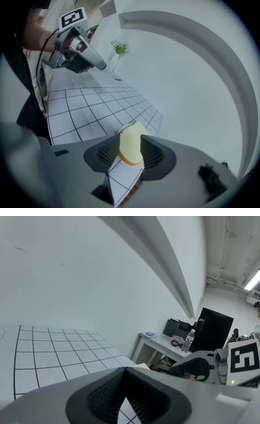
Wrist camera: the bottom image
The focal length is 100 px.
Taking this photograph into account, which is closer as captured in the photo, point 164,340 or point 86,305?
point 86,305

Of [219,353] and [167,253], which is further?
[167,253]

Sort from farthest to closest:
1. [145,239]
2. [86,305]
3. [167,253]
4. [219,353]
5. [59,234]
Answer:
[167,253] > [145,239] > [86,305] > [59,234] > [219,353]

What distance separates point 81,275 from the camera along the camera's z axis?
16.50 inches

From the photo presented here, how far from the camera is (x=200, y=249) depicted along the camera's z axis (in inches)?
53.18

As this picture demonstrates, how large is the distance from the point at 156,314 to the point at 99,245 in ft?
2.99

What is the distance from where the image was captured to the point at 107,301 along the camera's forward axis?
59.1cm

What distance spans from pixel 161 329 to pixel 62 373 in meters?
1.41

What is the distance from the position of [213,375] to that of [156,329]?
3.896ft

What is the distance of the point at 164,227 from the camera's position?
0.47 metres

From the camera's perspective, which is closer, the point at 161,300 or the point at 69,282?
the point at 69,282

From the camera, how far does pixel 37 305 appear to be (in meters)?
0.32

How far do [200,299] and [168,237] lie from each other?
139.72 inches

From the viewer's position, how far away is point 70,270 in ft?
1.23

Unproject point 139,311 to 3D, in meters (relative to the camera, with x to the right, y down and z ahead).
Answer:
(0.078, -0.076, 0.867)

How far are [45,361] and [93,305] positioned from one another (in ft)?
1.21

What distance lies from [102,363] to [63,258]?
43.4 cm

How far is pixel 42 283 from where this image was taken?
31.0 centimetres

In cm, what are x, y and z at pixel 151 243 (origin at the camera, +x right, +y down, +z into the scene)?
(16.3, -56.5, 64.9)

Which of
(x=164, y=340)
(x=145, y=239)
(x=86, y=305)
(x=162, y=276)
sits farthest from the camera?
(x=164, y=340)

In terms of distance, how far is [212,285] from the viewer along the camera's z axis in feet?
11.45

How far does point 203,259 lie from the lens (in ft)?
5.99

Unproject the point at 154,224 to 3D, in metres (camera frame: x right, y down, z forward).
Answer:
(0.148, -0.546, 0.453)
